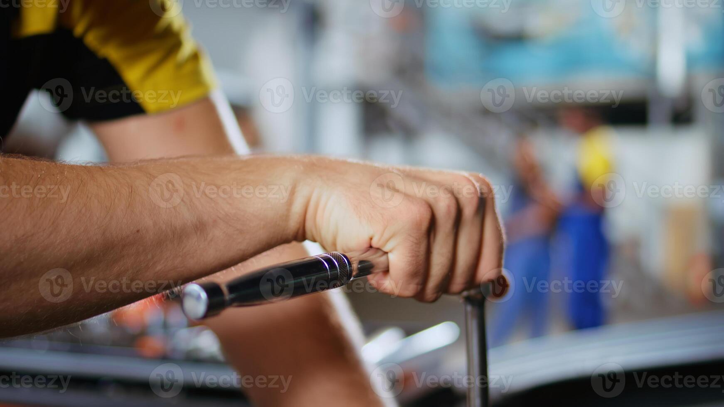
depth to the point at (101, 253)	507mm
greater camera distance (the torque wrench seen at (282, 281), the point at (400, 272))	the point at (400, 272)
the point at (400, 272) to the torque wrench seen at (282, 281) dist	106mm
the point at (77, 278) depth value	504mm
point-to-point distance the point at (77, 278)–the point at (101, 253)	20mm
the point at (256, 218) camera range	547mm
